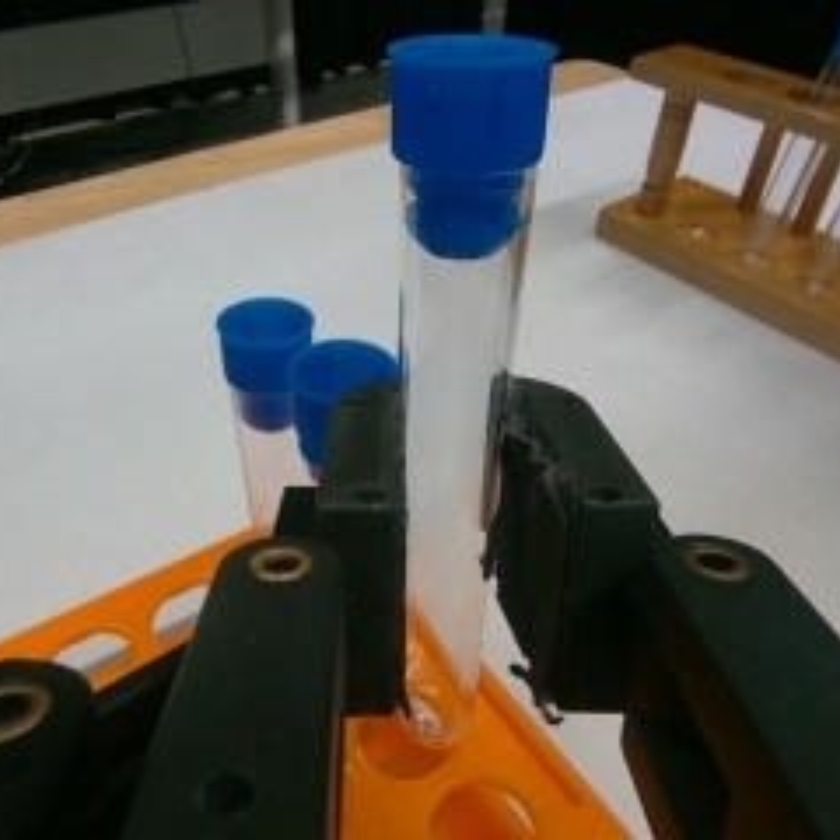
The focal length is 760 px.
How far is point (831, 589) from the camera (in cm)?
22.3
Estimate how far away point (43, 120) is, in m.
1.96
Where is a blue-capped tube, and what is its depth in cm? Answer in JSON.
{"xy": [470, 78], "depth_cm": 5.9}
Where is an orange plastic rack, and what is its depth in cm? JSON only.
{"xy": [498, 789], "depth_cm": 13.5}
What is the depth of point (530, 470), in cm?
8.4
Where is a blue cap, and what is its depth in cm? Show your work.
Position in the image: (341, 365)
Endpoints: (294, 426), (365, 345)
Size in pixels = √((365 − 294)² + (426 − 345)²) = 108 px
Real size ≈ 1.5 cm
Depth = focal length × real size / size in pixels = 760 × 1.5 / 108 = 10.6 cm
